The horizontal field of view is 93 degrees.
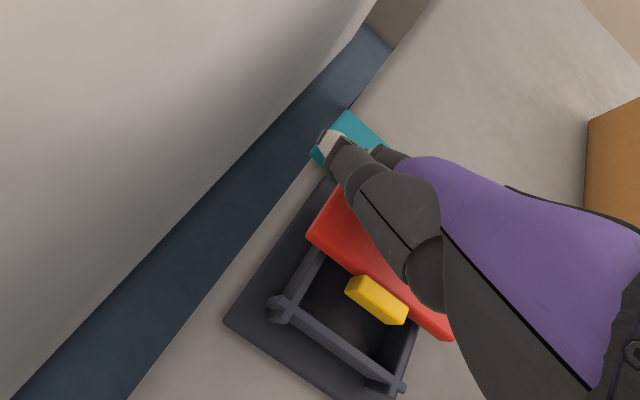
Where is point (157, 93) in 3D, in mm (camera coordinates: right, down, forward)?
(-164, -108, 307)

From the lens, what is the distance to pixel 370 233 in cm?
10.1

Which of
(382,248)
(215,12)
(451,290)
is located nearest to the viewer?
(451,290)

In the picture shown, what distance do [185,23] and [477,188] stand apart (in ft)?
0.948

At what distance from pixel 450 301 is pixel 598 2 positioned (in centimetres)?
156.2

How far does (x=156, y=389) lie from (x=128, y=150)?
0.264 metres

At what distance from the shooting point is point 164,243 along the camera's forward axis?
0.835 meters

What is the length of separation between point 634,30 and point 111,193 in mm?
1657

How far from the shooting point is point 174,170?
518 millimetres

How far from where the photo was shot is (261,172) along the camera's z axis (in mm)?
1027

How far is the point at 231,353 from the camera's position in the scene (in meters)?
0.182

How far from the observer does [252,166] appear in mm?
1020

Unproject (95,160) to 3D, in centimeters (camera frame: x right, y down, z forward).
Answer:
(-21.7, -3.8, 29.4)

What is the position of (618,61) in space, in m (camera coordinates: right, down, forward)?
(0.682, -0.316, 0.693)

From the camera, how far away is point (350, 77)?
4.471 feet

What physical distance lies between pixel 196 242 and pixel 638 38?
1669mm

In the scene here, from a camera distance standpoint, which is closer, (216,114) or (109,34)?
(109,34)

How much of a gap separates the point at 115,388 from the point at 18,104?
0.766m

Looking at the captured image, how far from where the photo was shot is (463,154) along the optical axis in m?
0.340

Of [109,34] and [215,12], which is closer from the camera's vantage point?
[109,34]

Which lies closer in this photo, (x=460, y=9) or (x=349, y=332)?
(x=349, y=332)

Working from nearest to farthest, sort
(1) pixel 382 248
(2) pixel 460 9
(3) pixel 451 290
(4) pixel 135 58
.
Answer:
(3) pixel 451 290 < (1) pixel 382 248 < (4) pixel 135 58 < (2) pixel 460 9

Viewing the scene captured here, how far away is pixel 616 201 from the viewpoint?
1.222 feet
